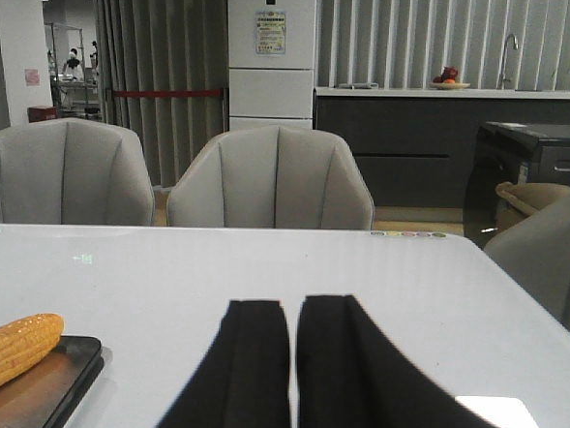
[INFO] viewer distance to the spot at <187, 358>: 19.5 inches
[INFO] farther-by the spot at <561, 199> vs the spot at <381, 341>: 27.2 inches
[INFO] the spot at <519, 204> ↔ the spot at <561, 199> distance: 32.3 inches
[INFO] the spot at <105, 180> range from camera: 45.7 inches
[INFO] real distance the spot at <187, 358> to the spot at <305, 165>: 29.1 inches
